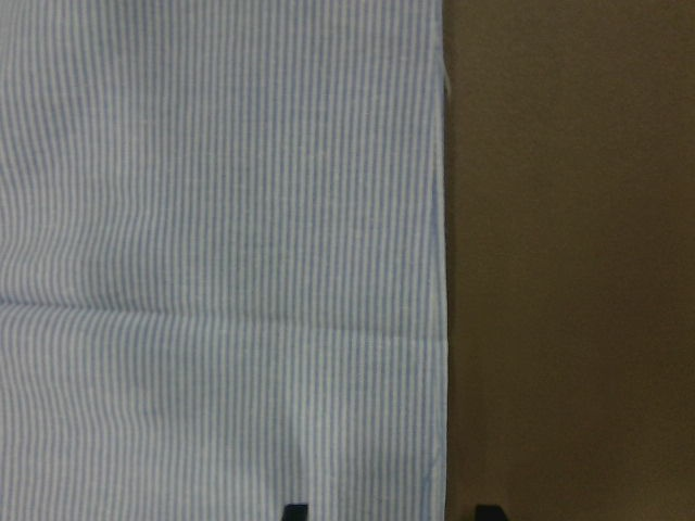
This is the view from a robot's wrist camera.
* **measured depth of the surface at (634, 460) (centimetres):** 14.9
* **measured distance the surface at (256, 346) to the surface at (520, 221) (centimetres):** 8.8
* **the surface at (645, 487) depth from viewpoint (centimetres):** 14.9
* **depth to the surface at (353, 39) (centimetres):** 14.5
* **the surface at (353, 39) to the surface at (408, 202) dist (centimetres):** 5.0
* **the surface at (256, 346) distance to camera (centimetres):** 15.5
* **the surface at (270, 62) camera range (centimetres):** 14.8
